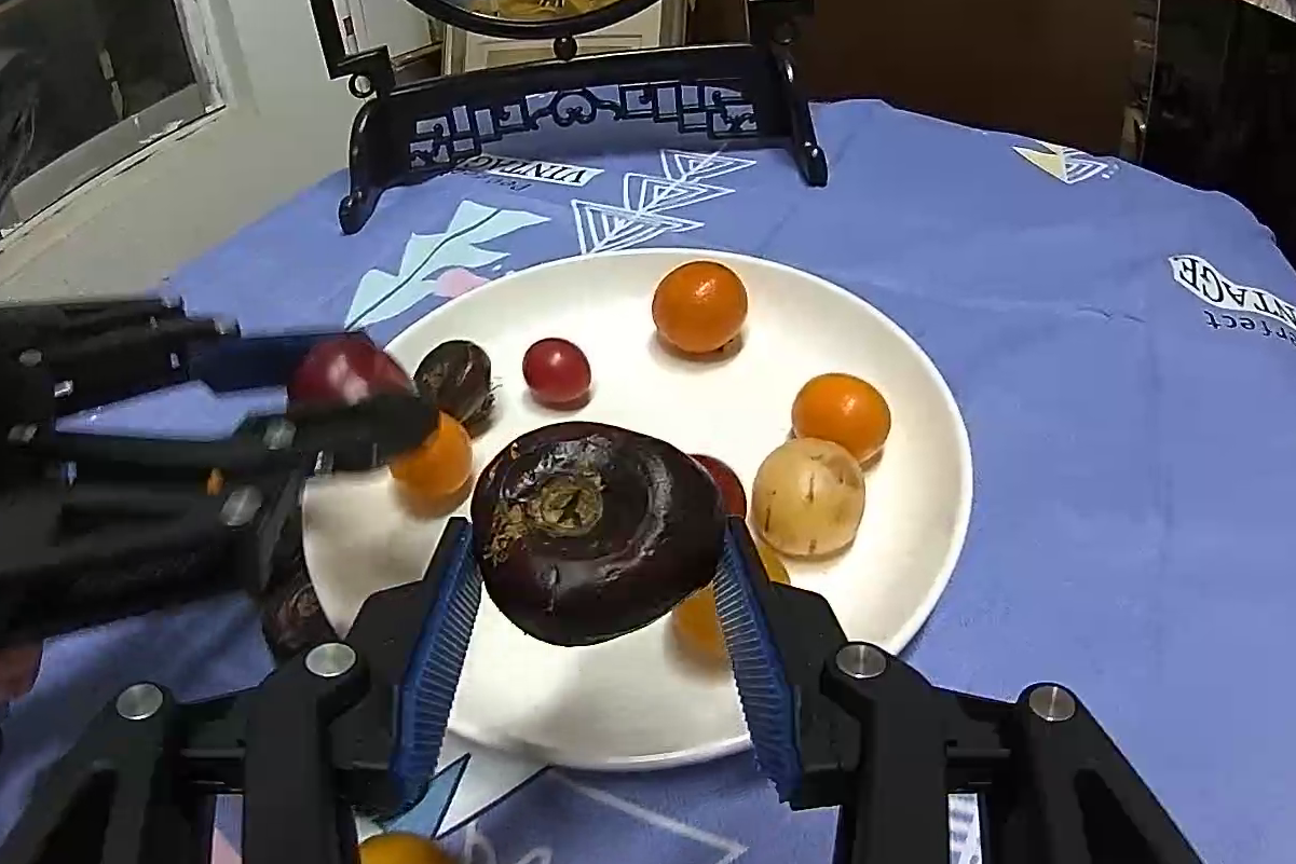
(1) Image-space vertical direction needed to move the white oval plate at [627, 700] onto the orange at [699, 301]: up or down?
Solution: up
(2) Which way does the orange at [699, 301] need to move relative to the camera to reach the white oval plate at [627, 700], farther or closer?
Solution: closer
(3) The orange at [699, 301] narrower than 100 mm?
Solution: yes
